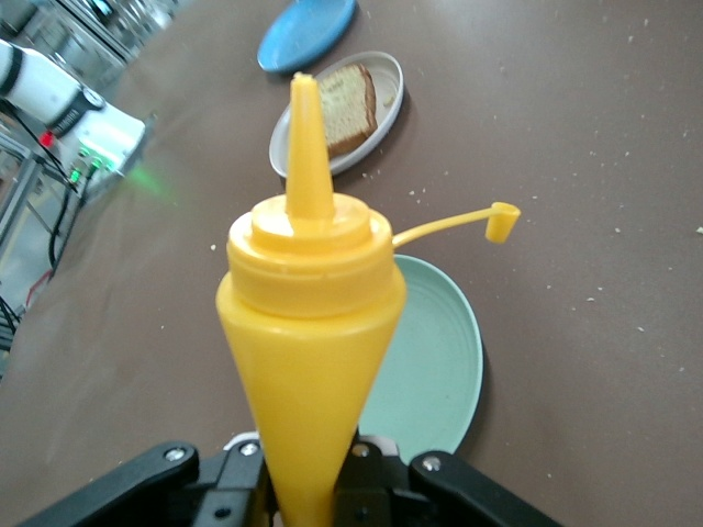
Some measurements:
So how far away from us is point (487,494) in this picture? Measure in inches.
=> roughly 3.9 inches
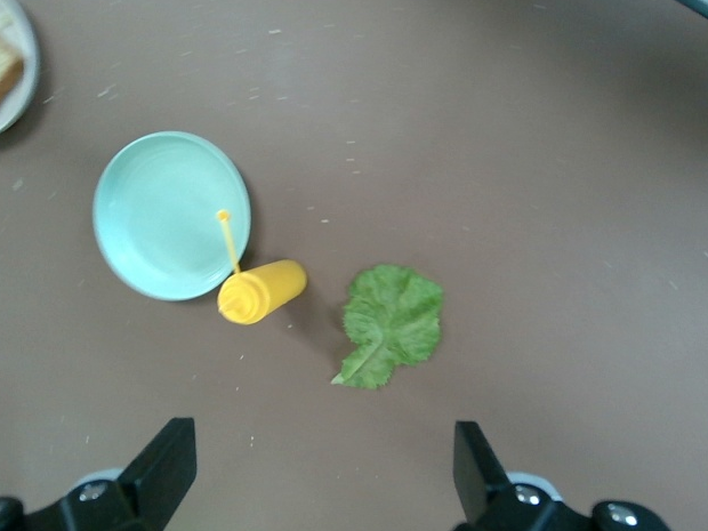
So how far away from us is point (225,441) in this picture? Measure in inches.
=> roughly 22.6 inches
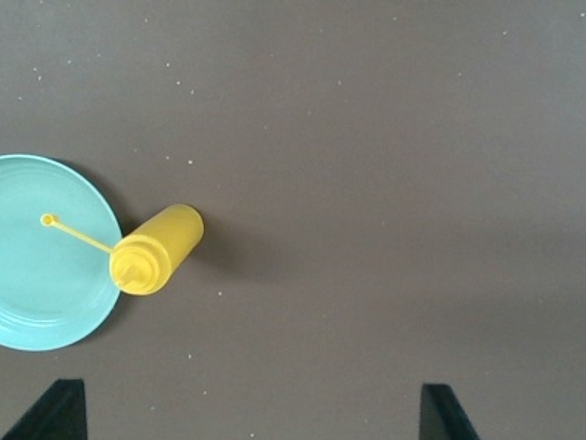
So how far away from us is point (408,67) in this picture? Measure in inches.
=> roughly 21.0 inches
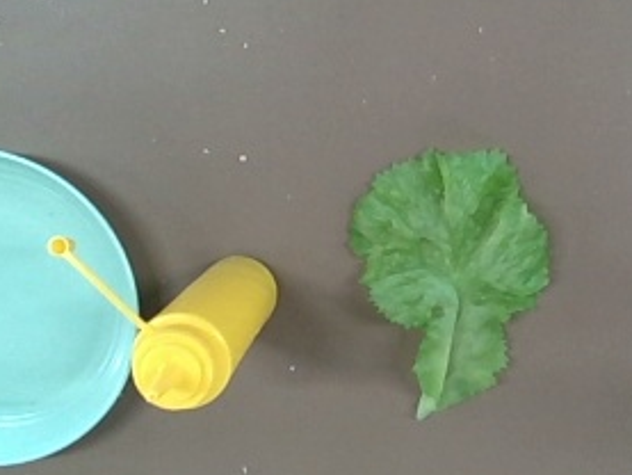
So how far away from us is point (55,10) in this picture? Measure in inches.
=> roughly 21.7 inches
